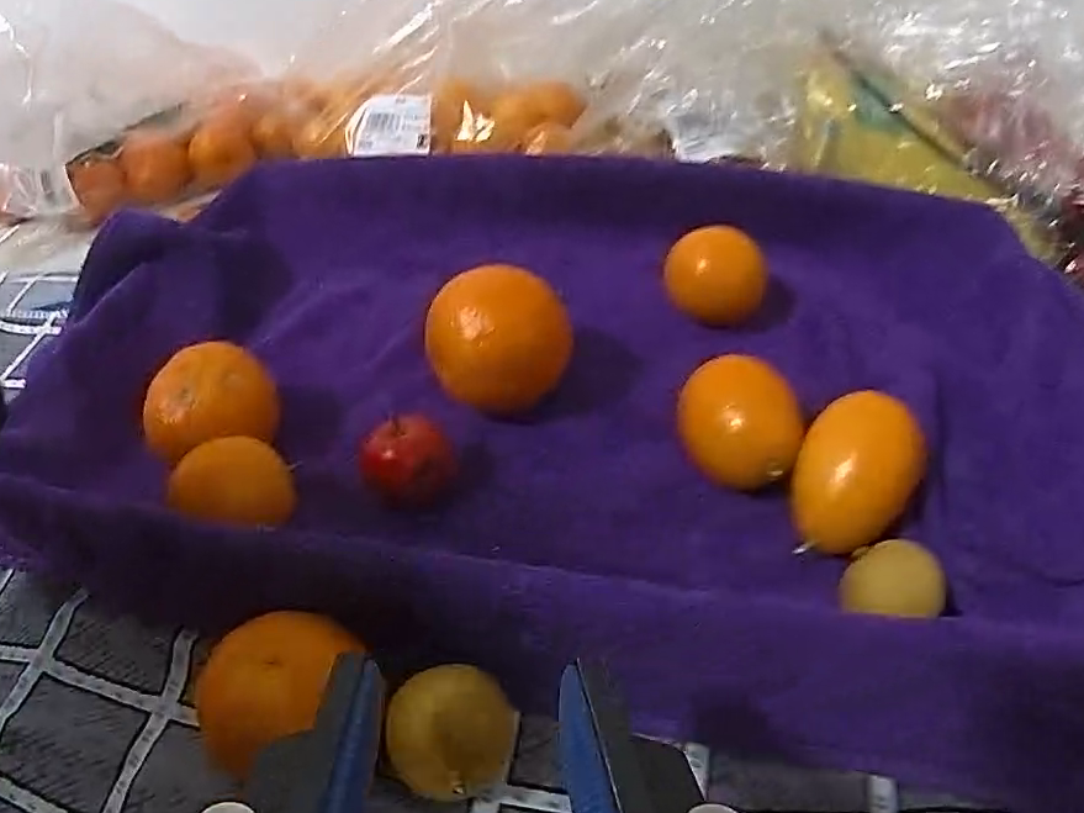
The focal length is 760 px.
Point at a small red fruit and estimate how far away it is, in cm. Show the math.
Position in the image: (403, 460)
Edges: (374, 428), (438, 489)
Size in pixels = sqrt((438 - 374)^2 + (489 - 428)^2) = 88 px
Actual size: about 2.3 cm
Distance from the camera = focal length * actual size / size in pixels = 760 * 2.3 / 88 = 19.9 cm
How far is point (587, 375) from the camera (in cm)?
23.7
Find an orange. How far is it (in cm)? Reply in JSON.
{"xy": [274, 687], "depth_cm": 14.5}
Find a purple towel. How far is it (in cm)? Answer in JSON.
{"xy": [578, 532], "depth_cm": 19.4}
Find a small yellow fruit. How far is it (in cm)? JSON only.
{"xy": [891, 577], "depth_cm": 14.8}
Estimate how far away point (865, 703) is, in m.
0.130
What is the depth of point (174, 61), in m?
0.345
